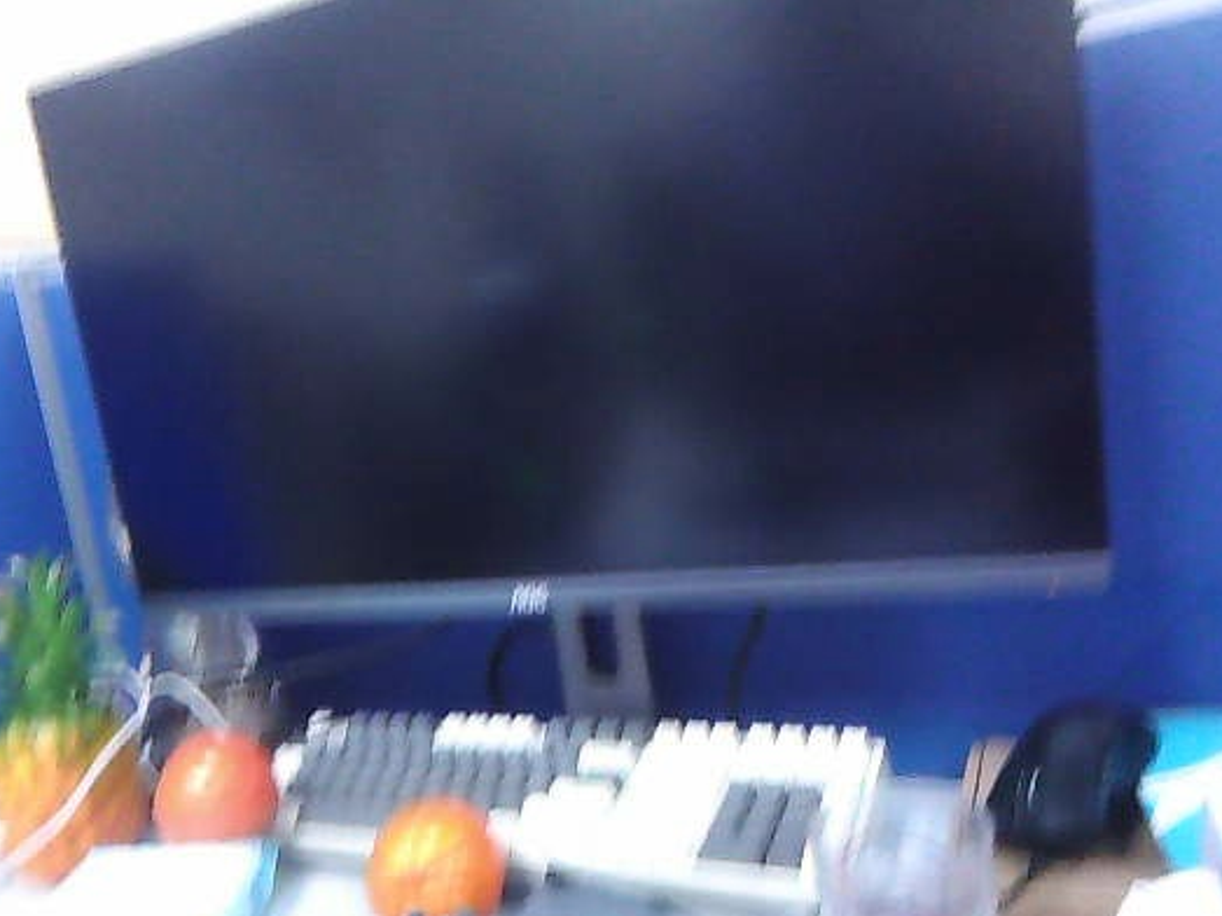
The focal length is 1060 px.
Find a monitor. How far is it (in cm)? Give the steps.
Location: (571, 290)
Endpoints: (70, 294), (1090, 242)
Span in the image = √((1090 − 70)² + (294 − 242)²) = 1021 px
Real span ≈ 60.9 cm
Depth = focal length × real span ÷ span in the image = 1060 × 60.9 ÷ 1021 = 63.2 cm
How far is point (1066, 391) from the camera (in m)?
0.499
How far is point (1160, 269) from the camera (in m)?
0.573
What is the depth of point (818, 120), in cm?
51.1
